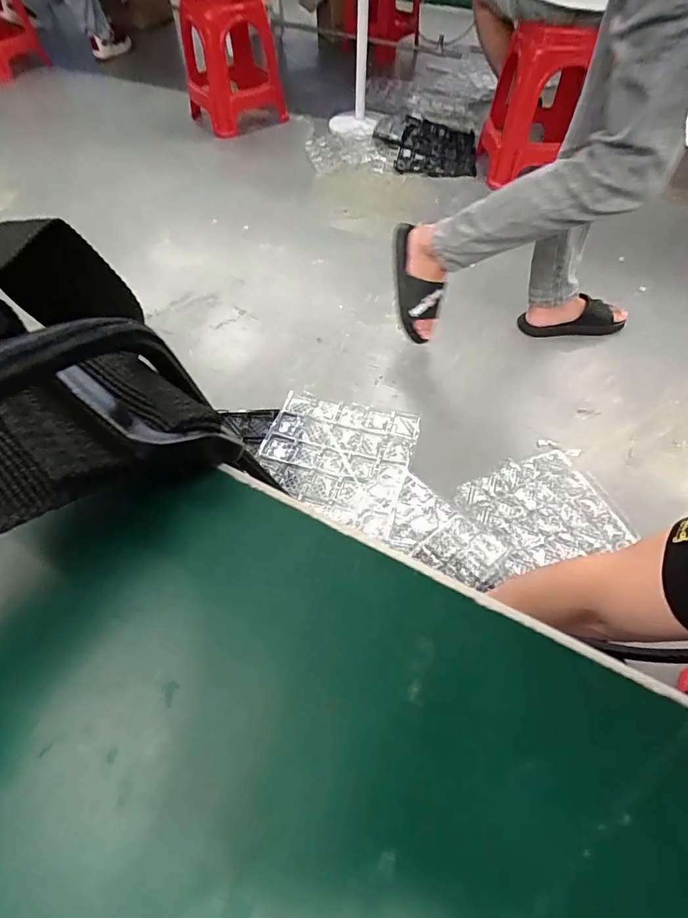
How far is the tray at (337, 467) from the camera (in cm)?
98.7
